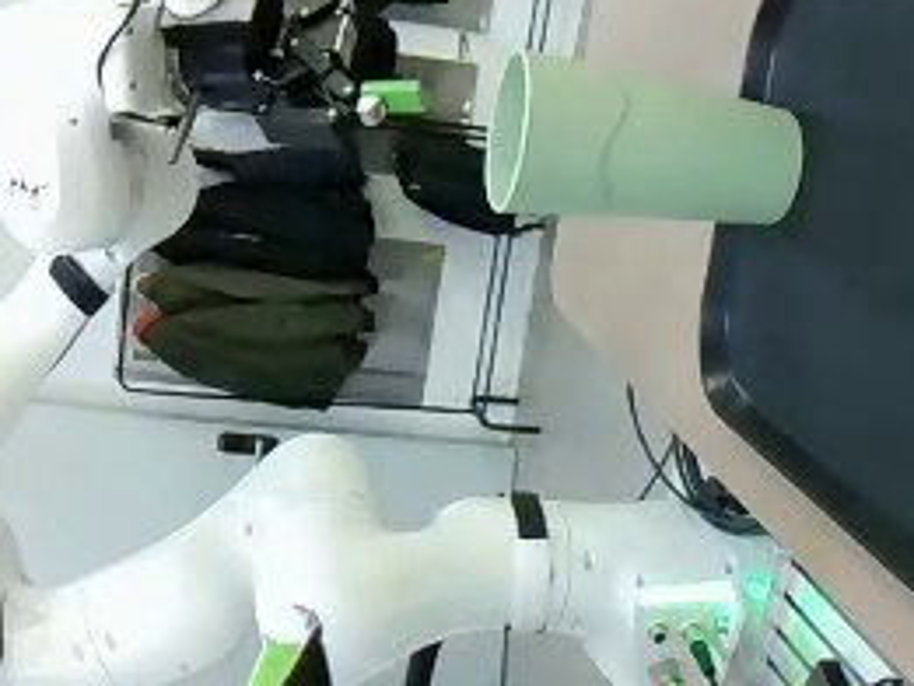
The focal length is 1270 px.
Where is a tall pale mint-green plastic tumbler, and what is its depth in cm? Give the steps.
Location: (586, 141)
Edges: (492, 131), (800, 154)
Apparent span = √((800 - 492)² + (154 - 131)²) = 309 px
Physical span ≈ 16.7 cm
Distance = focal length · physical span / apparent span = 1270 · 16.7 / 309 = 68.6 cm
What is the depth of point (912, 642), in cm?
53.3
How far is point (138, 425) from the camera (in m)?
4.166
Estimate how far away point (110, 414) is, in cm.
412.9
